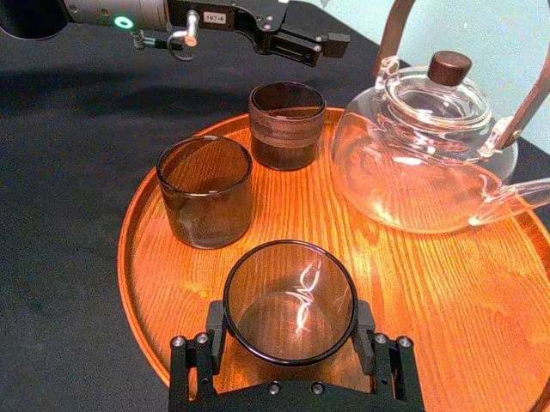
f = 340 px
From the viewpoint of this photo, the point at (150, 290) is 230mm away.
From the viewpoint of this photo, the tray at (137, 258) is 247mm away.
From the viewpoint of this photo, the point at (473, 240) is 277mm away.
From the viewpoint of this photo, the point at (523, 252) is 269mm away.
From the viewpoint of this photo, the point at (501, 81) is 411mm away.
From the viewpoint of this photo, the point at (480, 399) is 193mm away.
